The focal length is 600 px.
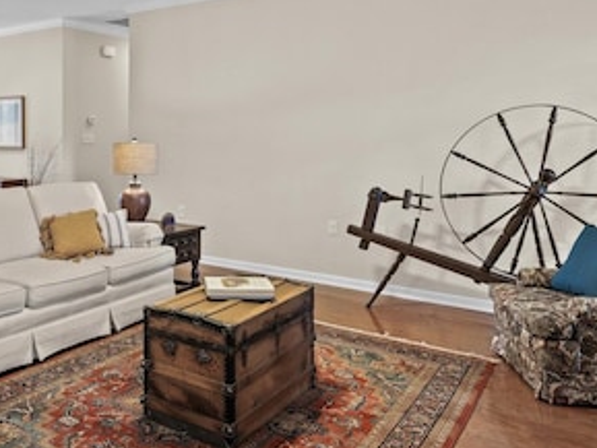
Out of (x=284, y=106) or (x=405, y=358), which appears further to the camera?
(x=284, y=106)

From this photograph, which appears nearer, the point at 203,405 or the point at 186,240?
the point at 203,405

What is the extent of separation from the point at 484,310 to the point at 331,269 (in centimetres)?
119

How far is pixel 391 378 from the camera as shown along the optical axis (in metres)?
3.57

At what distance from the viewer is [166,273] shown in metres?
4.35

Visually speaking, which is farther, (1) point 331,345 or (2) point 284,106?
(2) point 284,106

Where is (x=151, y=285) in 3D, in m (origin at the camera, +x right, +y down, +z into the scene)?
(-1.04, 0.43, 4.21)

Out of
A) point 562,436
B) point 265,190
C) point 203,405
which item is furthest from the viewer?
point 265,190

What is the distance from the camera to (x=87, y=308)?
3.62 metres

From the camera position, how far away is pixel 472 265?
16.2ft

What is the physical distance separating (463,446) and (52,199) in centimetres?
289

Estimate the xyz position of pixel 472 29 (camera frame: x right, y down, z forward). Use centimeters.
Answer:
(127, -149, 483)

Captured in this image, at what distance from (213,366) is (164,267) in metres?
1.83

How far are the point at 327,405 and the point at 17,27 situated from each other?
6175 millimetres

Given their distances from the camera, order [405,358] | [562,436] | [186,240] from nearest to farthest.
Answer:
[562,436] → [405,358] → [186,240]

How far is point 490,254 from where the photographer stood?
4.59 meters

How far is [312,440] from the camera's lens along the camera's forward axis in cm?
282

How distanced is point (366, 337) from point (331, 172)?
1.69m

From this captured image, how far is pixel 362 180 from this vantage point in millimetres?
5326

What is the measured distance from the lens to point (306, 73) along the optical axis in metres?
5.41

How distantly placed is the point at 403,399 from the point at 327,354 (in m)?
0.63

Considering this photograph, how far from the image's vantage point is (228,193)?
5925 mm

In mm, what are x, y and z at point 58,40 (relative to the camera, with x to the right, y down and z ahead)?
(-2865, -2203, 6643)
